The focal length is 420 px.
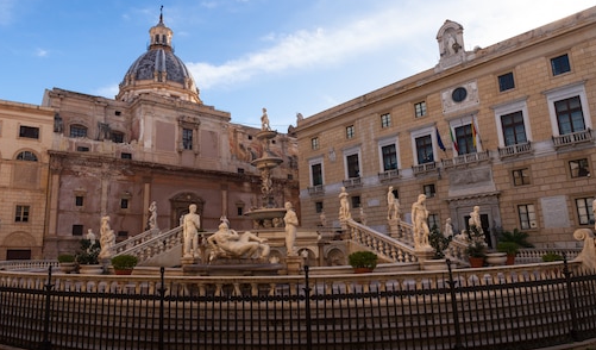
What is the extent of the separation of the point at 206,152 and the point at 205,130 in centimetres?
234

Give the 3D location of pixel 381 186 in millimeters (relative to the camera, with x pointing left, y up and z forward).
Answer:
(-5912, -786, 30032)

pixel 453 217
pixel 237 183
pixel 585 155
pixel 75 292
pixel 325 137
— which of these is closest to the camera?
pixel 75 292

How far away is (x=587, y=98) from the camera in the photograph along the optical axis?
852 inches

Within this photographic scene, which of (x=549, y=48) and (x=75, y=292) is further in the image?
(x=549, y=48)

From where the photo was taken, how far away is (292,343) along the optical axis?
6356 millimetres

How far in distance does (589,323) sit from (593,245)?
375cm

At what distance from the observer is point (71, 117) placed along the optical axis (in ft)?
120

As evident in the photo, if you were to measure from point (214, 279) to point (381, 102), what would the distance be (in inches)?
988

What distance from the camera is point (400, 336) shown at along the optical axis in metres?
7.65

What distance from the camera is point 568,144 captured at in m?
21.9

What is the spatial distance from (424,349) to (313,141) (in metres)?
29.3

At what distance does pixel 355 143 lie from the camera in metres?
32.2

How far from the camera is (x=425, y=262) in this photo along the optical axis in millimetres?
14738

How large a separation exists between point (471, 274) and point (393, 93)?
2287 centimetres

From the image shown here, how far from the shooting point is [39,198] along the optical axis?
30.3m

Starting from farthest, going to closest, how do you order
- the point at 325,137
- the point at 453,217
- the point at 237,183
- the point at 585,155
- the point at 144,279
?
1. the point at 237,183
2. the point at 325,137
3. the point at 453,217
4. the point at 585,155
5. the point at 144,279

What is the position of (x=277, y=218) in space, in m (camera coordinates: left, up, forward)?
(1.03, -2.17, 20.96)

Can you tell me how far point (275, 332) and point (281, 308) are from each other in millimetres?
701

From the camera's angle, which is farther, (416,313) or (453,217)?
(453,217)

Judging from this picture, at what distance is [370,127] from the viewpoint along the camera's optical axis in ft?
103

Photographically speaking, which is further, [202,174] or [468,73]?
[202,174]

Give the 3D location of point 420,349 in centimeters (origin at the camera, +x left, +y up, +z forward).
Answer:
(-199, -284, 701)
